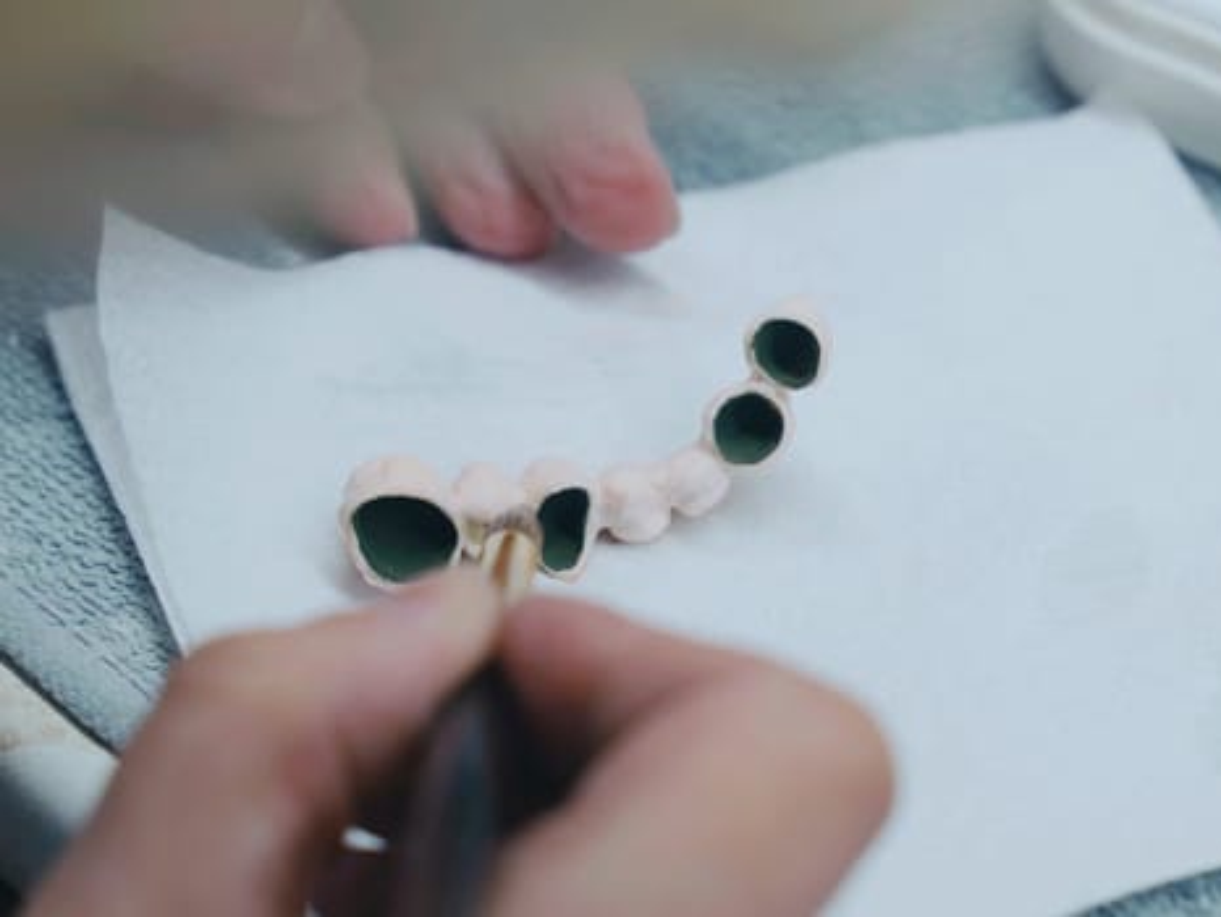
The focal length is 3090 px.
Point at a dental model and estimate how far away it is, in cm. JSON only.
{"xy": [572, 496], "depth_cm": 31.5}
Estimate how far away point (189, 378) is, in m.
0.331
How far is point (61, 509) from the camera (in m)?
0.329
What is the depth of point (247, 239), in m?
0.352
